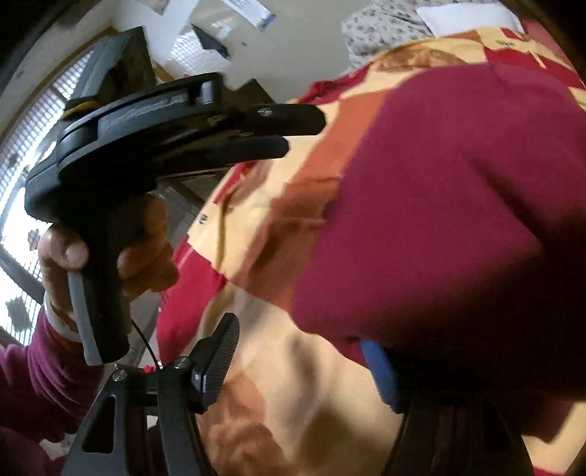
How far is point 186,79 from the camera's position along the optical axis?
0.177 feet

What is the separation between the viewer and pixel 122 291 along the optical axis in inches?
4.33

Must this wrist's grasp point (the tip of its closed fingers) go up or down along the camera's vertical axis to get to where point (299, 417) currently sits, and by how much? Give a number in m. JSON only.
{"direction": "down", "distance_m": 0.062}

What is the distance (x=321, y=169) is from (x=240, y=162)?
0.114m

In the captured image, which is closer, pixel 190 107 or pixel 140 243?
pixel 190 107

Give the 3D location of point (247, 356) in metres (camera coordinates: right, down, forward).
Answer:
(-0.038, 0.077, 0.167)

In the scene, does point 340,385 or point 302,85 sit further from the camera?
point 302,85

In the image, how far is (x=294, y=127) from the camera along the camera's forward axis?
0.102 meters

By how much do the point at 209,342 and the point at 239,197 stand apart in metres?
0.265

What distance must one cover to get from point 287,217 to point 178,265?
0.208 metres

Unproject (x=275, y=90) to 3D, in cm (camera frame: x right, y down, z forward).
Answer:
(-14.7, -133.4, 141.3)

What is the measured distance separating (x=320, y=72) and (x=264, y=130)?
1.556 meters

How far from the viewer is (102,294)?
0.095 meters

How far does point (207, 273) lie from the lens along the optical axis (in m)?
0.269

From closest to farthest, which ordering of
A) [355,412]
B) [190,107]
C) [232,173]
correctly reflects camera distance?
[190,107]
[355,412]
[232,173]

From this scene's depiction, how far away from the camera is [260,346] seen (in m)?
0.166

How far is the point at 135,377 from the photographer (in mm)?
67

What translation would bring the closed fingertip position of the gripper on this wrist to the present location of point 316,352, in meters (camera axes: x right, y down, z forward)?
(0.013, 0.023, 0.008)

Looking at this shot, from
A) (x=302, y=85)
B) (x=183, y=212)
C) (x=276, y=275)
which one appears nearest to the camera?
(x=276, y=275)

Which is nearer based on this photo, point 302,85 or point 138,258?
point 138,258

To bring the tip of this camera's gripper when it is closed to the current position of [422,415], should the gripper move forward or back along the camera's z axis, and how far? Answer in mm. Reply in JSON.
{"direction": "back", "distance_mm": 82}

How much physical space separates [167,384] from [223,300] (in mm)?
169

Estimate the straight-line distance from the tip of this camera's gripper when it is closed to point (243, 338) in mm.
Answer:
74

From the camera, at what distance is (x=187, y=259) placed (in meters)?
0.317

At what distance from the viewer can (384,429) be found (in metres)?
0.084

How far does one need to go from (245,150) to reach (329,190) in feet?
0.314

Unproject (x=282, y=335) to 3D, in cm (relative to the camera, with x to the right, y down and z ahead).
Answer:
(-0.8, 5.6, 16.0)
